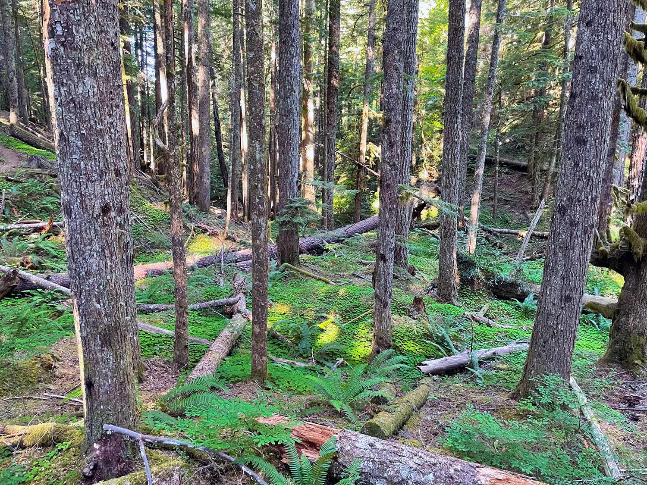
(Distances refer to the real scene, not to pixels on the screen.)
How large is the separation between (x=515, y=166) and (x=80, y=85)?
26.3 meters

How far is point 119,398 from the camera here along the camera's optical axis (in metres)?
2.81

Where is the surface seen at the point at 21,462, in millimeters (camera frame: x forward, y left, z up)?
(2850, 2436, -1773)

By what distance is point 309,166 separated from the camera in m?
14.2

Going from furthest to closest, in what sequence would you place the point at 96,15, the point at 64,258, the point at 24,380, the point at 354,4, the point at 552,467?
1. the point at 354,4
2. the point at 64,258
3. the point at 24,380
4. the point at 552,467
5. the point at 96,15

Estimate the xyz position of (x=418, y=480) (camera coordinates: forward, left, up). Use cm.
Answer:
(302, -81, -204)

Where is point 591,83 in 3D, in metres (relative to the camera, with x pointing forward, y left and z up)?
(4.37, -3.31, 1.97)

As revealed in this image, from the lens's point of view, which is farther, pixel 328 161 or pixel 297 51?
pixel 328 161

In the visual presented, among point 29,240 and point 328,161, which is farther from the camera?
point 328,161

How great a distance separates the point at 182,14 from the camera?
571 centimetres

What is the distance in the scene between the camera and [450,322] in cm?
795

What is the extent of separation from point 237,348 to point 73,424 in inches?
119

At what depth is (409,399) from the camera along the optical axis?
501cm

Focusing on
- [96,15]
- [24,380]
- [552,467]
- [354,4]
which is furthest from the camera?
[354,4]

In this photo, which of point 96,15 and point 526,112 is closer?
point 96,15

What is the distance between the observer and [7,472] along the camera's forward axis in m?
2.67

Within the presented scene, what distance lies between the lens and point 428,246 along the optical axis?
14.0 metres

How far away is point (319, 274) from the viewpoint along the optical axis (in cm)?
1010

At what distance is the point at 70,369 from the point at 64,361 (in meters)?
0.25

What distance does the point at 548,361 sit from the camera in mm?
4820

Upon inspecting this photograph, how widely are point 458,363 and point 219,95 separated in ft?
94.7

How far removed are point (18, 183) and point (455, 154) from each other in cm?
1403

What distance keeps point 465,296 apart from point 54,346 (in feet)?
30.4
